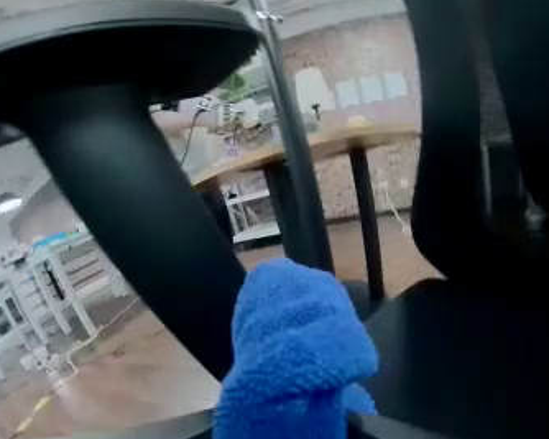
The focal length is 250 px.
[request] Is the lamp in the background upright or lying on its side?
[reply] upright
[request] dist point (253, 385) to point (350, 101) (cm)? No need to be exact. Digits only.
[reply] 311
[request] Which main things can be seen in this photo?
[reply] black chair, blue cloth, wooden-topped table, lamp, white table, brick wall, cables
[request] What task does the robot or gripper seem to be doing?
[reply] wiping down a chair
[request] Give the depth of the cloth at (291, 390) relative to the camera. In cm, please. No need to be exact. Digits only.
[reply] 6
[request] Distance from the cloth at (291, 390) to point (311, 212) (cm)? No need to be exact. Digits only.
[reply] 45
